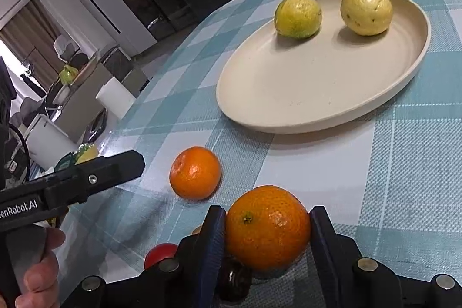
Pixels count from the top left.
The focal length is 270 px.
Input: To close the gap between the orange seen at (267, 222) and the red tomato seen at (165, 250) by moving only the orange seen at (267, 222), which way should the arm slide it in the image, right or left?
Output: Left.
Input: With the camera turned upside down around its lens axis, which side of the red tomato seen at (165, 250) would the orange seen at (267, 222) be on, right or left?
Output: Left.
